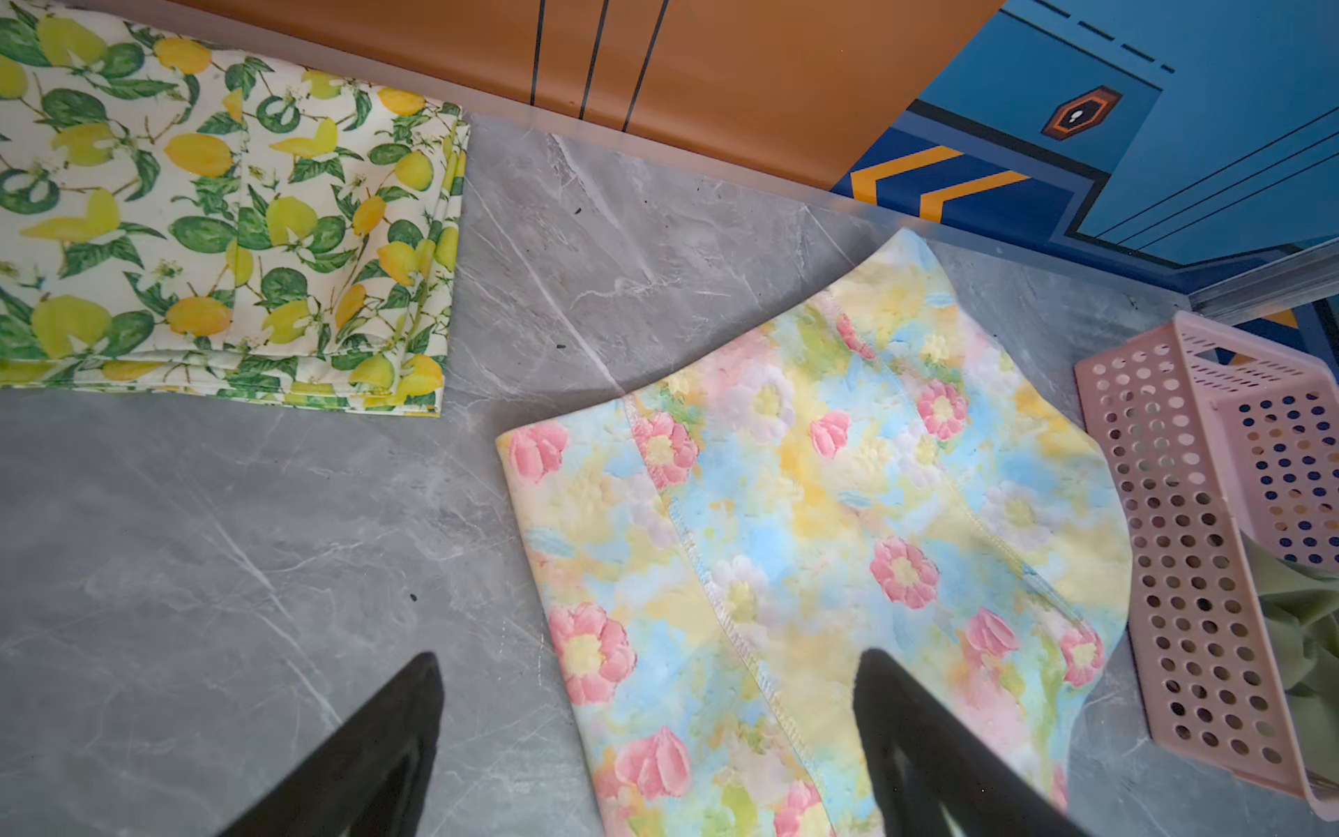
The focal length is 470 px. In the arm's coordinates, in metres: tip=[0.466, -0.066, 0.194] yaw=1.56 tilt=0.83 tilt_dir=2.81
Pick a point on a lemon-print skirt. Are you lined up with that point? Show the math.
Lemon-print skirt: pixel (217, 217)
Spot straight below the gripper: (543, 613)
Error right in the image ≈ -0.172 m
Error up in the image ≈ 0.176 m
Image right, in the arm's axes = (cos(yaw), sin(yaw)) = (cos(1.56), sin(1.56)) = (0.011, 1.000)
Image up, in the arm's axes = (-sin(yaw), cos(yaw)) = (-1.000, 0.011)
Move = error right × image right + error up × image up = -0.172 × (0.011, 1.000) + 0.176 × (-1.000, 0.011) = (-0.178, -0.170) m
Goal = tip + move = (0.466, -0.066) + (-0.178, -0.170) = (0.288, -0.236) m
Length of the move = √((-0.178)² + (-0.170)²) = 0.246 m
Lined up (within 0.02 m)? 0.246 ≥ 0.02, so no
